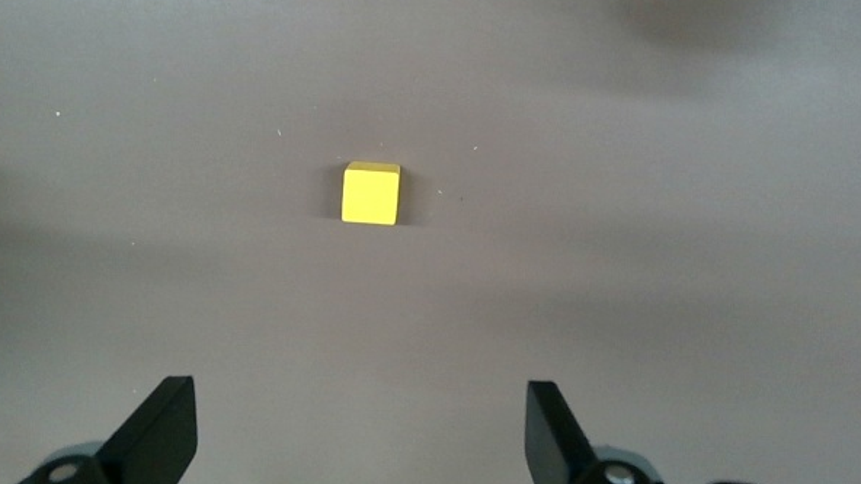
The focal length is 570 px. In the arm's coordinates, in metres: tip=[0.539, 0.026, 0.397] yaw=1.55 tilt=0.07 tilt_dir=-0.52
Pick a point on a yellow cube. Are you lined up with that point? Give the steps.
Yellow cube: at (373, 183)
Where the gripper would land: (401, 186)
Error right in the picture ≈ -0.026 m
Error up in the picture ≈ 0.002 m
Picture right, in the arm's axes = (cos(yaw), sin(yaw)) = (cos(1.55), sin(1.55)) = (0.021, 1.000)
Picture up, in the arm's axes = (-sin(yaw), cos(yaw)) = (-1.000, 0.021)
Move = error right * picture right + error up * picture up = -0.026 * (0.021, 1.000) + 0.002 * (-1.000, 0.021) = (-0.003, -0.026) m
Target = tip + move = (0.539, 0.026) + (-0.003, -0.026) = (0.536, 0.000) m
Length of the move = sqrt((-0.003)^2 + (-0.026)^2) = 0.026 m
Lined up (within 0.02 m)? 0.026 >= 0.02, so no
